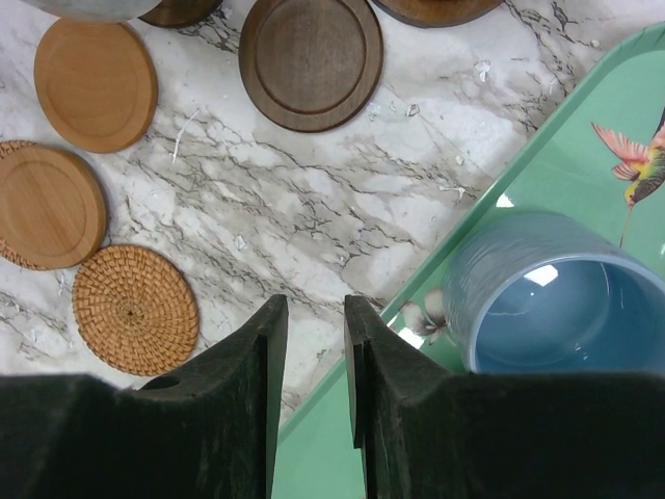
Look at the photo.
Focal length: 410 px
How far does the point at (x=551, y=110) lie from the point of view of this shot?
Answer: 236 millimeters
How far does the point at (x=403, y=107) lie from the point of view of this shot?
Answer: 250 millimeters
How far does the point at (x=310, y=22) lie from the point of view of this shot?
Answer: 242 millimeters
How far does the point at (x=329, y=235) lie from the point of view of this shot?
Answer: 277 millimeters
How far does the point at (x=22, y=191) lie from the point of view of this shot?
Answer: 295 millimeters
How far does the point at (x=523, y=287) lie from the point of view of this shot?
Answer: 254 millimeters
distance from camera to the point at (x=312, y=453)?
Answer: 316 millimeters
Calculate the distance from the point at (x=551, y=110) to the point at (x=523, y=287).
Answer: 106 millimeters
